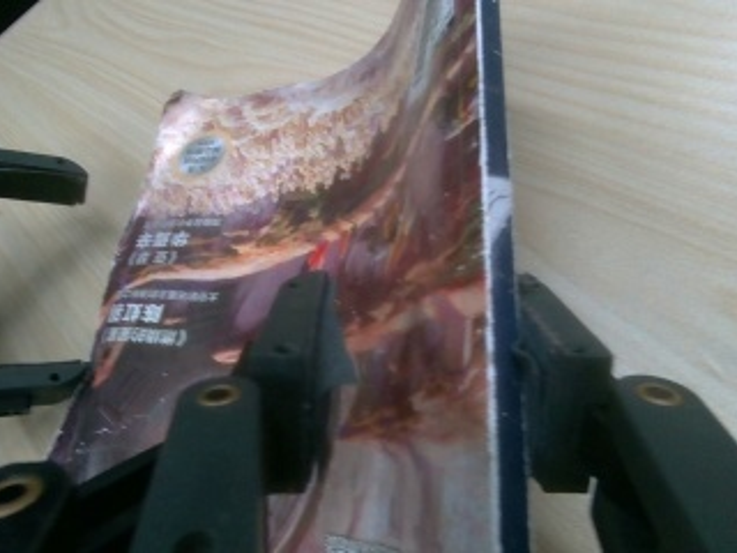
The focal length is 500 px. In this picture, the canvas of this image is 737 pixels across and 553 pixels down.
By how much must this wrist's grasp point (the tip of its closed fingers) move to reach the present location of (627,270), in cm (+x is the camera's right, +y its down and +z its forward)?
(6.7, -1.0, 3.1)

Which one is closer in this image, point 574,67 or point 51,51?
point 574,67

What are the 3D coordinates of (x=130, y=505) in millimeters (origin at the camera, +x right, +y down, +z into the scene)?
(-30, 29, 63)

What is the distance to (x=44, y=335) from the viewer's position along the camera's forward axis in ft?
0.707

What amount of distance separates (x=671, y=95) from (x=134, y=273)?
0.211m

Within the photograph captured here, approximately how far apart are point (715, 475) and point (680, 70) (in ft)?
0.547

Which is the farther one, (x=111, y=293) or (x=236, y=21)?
(x=236, y=21)

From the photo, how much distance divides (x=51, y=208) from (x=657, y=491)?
291mm

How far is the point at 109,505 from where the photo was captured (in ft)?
0.200

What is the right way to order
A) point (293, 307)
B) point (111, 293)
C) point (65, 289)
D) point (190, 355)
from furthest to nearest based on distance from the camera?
point (65, 289)
point (111, 293)
point (190, 355)
point (293, 307)

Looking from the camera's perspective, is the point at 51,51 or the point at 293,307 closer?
the point at 293,307

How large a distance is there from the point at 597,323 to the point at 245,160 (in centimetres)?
15.8

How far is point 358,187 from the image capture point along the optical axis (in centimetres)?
18.7

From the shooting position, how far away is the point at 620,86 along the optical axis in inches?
6.97

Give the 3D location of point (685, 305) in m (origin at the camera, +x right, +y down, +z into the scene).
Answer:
(0.085, 0.008, 0.135)

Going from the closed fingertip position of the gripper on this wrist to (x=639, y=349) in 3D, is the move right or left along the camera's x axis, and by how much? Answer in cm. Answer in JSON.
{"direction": "right", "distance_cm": 6.5}

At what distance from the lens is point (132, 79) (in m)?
0.292

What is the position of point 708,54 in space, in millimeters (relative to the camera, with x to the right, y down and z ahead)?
(117, -76, 173)

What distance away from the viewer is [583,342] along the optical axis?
7.6 cm

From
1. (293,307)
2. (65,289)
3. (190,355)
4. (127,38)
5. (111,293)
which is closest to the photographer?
(293,307)

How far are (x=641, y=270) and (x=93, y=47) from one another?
0.354 metres

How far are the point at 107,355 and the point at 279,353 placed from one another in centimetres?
14.3

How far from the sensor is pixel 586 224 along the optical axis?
0.154m

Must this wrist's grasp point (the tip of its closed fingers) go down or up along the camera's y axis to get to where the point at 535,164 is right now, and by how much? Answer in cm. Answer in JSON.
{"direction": "up", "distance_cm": 4.7}

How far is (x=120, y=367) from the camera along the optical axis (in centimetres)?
18.2

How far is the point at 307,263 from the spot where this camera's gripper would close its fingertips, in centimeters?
7.5

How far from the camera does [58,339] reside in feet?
0.693
